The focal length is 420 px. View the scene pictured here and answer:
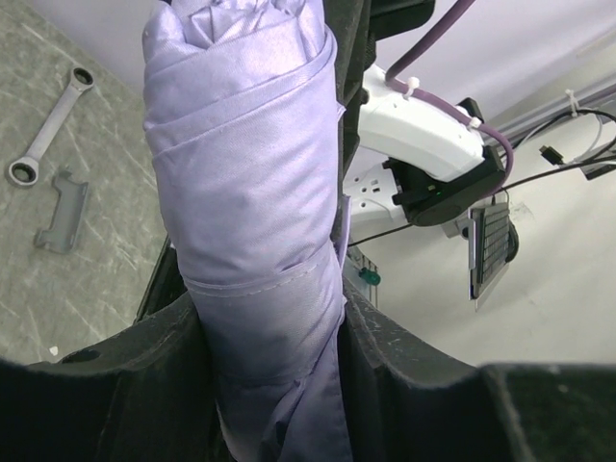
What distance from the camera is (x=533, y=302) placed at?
1.485 meters

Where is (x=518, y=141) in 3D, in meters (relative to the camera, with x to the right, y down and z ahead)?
(0.355, -0.150, 0.707)

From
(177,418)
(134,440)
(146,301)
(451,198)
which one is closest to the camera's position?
(134,440)

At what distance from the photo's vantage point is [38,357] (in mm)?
427

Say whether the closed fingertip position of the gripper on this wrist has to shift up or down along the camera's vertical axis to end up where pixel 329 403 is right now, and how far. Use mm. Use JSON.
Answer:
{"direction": "down", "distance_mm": 27}

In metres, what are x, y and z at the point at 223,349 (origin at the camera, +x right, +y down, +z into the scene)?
(-0.022, 0.031, 0.108)

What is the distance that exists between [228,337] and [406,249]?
1.210 m

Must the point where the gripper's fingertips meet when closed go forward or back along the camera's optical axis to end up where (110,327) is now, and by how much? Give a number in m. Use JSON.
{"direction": "forward", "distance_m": 0.349}

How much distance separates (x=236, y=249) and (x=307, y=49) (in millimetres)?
43

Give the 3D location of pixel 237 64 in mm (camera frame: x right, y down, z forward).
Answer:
(-13, -30, 74)

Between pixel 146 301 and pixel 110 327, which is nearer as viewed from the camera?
pixel 110 327

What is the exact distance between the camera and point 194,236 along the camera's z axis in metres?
0.087

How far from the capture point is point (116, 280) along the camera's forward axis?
0.530m

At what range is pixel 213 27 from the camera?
7.4 centimetres

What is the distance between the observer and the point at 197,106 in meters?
0.076

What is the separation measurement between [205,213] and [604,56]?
0.815 meters

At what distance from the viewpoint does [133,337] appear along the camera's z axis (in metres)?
0.086

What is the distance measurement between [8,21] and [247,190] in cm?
67.1

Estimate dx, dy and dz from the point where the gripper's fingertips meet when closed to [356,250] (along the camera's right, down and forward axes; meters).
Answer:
(0.136, 0.033, 0.943)

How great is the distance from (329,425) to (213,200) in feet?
0.220

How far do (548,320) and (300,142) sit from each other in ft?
5.765

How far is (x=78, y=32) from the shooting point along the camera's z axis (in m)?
0.629

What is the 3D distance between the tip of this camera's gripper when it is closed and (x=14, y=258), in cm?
43.1

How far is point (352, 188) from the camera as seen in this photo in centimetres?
49.2

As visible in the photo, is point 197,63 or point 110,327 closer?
point 197,63

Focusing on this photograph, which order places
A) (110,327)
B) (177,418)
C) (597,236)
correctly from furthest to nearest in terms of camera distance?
(597,236) > (110,327) > (177,418)

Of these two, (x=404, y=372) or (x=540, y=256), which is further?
(x=540, y=256)
